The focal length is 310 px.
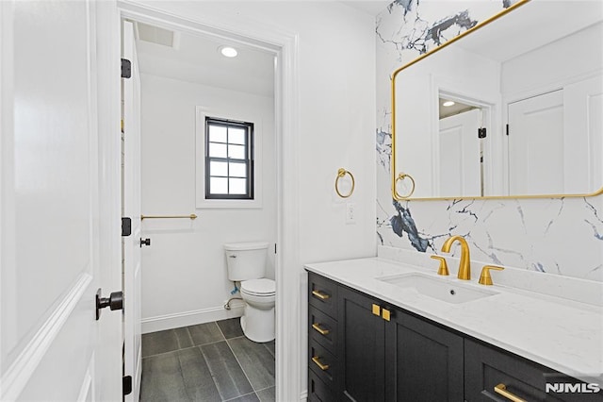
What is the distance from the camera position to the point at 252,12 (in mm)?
1703

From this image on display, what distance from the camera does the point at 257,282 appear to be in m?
2.88

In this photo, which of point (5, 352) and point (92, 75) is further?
point (92, 75)

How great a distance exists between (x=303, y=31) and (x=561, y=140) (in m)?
1.42

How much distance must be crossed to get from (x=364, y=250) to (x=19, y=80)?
191 centimetres

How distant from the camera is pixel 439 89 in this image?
1713 mm

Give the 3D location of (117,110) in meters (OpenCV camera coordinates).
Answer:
(-0.82, -0.40, 1.38)

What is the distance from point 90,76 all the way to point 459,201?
1.61 m

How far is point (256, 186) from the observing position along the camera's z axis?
338 centimetres

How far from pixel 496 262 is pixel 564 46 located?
92 cm

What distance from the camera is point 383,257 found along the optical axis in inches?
79.6

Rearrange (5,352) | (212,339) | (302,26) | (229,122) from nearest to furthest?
(5,352)
(302,26)
(212,339)
(229,122)

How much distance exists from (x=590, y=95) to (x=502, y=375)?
3.41 ft

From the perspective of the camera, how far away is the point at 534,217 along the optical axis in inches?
50.8

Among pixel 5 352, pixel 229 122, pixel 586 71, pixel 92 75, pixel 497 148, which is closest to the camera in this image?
pixel 5 352

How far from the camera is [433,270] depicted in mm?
1677

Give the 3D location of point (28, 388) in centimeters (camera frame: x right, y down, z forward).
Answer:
(-31, 21, 36)

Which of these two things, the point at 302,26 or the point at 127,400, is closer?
the point at 127,400

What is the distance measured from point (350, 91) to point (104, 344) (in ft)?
6.06

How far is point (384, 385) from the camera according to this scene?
125cm

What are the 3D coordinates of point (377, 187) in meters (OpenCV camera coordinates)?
(0.51, -0.09, 2.10)

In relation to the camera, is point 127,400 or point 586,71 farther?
point 127,400

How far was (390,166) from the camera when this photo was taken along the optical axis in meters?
1.99
